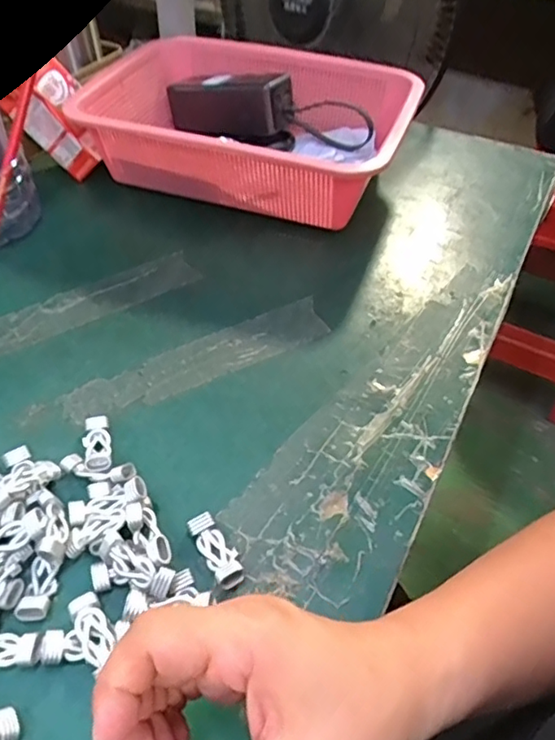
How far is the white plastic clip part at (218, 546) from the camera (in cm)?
31.2
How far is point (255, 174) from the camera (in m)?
0.526
